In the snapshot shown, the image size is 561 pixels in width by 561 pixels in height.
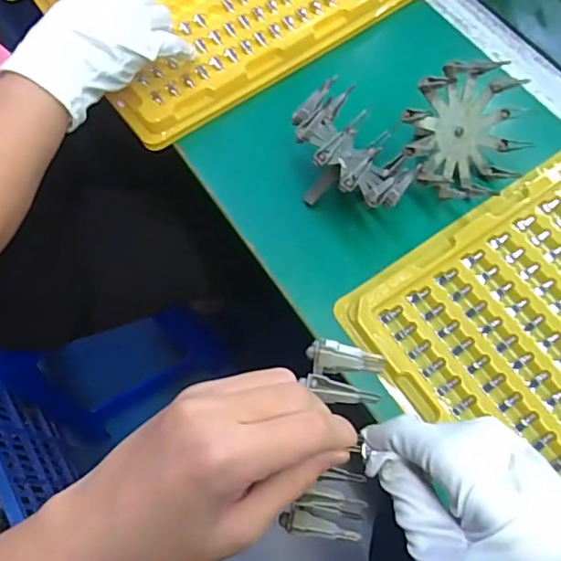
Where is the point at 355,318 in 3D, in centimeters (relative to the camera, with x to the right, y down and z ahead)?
(5.8, 2.9, 40.6)

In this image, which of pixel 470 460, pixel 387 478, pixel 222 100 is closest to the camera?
pixel 470 460

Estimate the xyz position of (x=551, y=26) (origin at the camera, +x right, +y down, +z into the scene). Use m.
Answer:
(0.273, -0.256, 0.537)

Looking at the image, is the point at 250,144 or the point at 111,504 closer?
the point at 111,504

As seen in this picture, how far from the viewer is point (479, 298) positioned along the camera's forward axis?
40.6 centimetres

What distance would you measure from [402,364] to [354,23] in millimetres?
327

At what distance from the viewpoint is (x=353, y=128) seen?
450 mm

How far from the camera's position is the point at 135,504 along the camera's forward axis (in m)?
0.218

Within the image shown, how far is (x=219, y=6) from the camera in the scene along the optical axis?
0.518 meters

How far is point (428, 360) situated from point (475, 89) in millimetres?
215

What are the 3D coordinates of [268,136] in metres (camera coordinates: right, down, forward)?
(-0.011, -0.133, 0.493)

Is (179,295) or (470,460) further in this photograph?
(179,295)

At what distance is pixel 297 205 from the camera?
48.4cm

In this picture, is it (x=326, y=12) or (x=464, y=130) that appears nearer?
(x=464, y=130)

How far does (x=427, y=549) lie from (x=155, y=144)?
38.6 cm

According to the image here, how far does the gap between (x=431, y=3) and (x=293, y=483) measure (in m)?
0.482

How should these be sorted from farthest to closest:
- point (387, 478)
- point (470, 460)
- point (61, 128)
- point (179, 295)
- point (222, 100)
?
point (179, 295) → point (222, 100) → point (61, 128) → point (387, 478) → point (470, 460)

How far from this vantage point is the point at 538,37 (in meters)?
0.542

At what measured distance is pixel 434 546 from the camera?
0.729ft

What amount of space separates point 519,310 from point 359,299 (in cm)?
12.1

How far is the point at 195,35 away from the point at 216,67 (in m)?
0.045

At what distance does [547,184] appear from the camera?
42.8 centimetres

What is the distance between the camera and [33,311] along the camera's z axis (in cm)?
60.3
